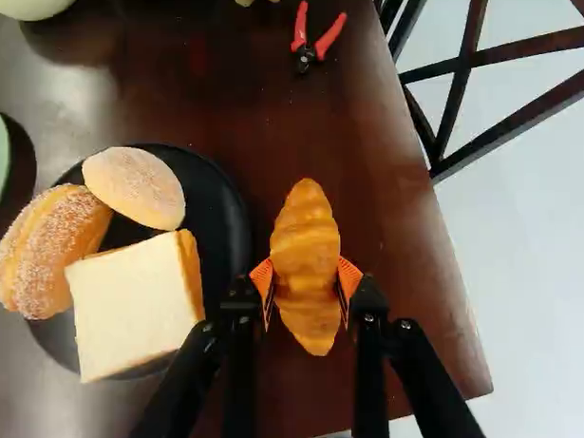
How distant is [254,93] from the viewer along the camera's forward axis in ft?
1.059

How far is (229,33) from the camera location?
13.83 inches

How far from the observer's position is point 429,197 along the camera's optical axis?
0.905 ft

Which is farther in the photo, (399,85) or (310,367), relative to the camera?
(399,85)

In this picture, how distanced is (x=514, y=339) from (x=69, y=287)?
1.383 meters

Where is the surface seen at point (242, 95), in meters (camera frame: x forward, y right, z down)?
(0.323, -0.067, -0.168)

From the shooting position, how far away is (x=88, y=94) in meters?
0.331

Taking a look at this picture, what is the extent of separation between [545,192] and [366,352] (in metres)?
1.527

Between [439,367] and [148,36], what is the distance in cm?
50.8

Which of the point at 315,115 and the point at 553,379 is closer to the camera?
the point at 315,115

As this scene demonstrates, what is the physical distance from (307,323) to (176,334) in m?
0.122

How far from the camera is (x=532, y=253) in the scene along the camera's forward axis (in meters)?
0.942

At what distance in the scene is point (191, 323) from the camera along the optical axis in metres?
0.203

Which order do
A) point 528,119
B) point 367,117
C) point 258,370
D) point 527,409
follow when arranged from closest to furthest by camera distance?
point 258,370 → point 367,117 → point 528,119 → point 527,409

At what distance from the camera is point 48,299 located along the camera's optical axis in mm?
222

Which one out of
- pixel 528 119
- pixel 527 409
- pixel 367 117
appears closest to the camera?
pixel 367 117

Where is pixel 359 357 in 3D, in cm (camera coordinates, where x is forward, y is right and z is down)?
(10.2, 3.2, 6.6)

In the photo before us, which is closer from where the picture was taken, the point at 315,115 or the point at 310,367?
the point at 310,367

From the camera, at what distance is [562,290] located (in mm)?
895

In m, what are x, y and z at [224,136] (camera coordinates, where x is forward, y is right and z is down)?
(0.307, -0.087, -0.107)

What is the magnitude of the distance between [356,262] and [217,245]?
0.161 metres

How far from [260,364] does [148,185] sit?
0.213 meters

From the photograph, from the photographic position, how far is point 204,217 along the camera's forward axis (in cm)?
27.4
